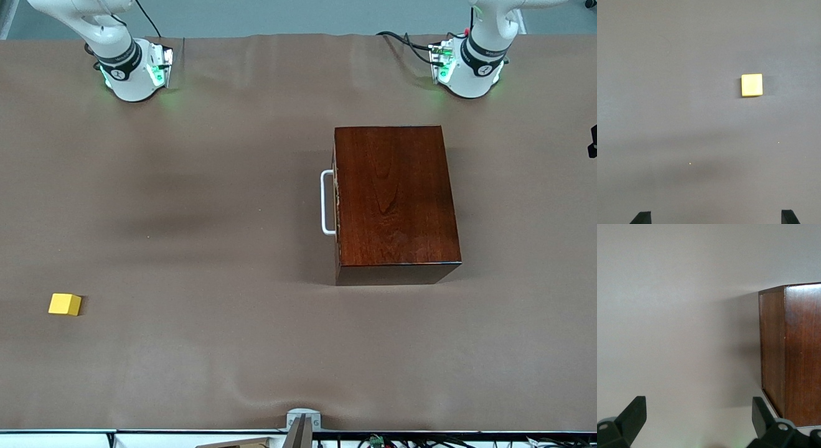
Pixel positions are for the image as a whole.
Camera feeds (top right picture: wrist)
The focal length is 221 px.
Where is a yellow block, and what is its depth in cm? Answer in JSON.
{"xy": [752, 85], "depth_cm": 53.7}
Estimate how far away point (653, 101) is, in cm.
58.9
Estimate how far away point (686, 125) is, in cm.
59.3
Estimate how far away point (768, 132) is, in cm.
58.7
